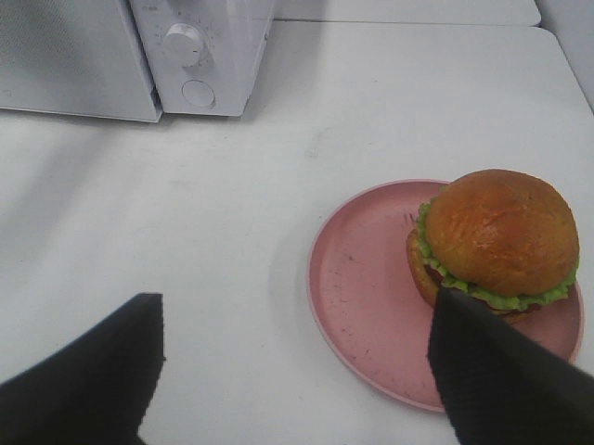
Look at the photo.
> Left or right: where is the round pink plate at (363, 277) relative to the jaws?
right
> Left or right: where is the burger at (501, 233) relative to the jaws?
right
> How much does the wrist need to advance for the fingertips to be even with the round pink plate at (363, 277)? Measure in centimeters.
24.7
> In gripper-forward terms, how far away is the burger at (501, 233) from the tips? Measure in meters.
0.172
